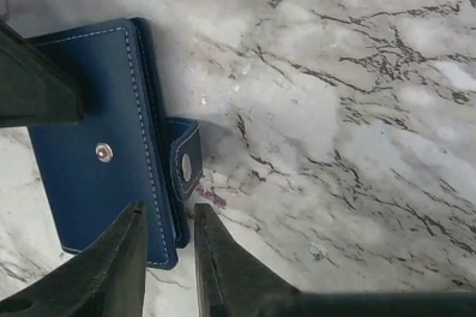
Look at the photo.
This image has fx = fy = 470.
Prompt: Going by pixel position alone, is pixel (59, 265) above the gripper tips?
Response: No

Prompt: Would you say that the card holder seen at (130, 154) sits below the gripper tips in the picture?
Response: No

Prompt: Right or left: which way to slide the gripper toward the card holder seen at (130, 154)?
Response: Left

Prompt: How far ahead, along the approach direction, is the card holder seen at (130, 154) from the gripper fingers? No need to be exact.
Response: ~4 cm

